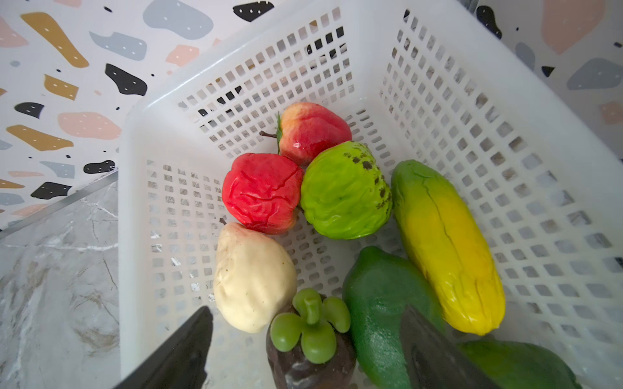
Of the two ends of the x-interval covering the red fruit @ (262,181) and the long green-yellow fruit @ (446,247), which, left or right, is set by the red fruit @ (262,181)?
Left

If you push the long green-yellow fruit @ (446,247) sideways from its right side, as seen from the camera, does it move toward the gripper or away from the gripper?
Toward the gripper

